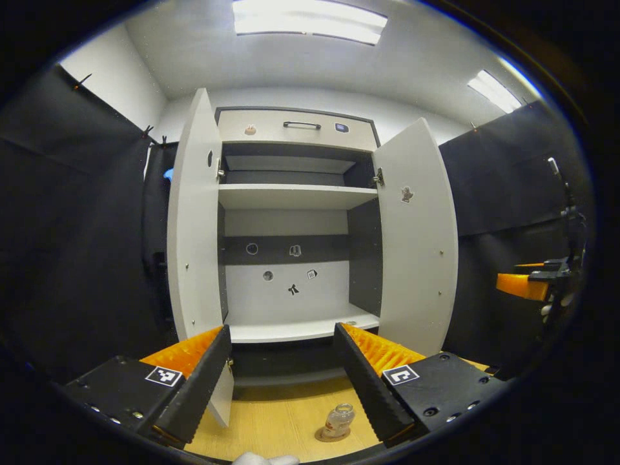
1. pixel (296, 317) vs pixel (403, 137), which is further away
Pixel (296, 317).
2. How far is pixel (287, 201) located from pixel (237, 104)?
151 centimeters.
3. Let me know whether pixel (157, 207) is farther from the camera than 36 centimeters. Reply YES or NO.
YES.
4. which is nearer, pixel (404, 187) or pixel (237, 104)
Pixel (404, 187).
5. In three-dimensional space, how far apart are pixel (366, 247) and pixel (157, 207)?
103 centimeters.
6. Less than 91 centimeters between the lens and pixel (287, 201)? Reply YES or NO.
YES.
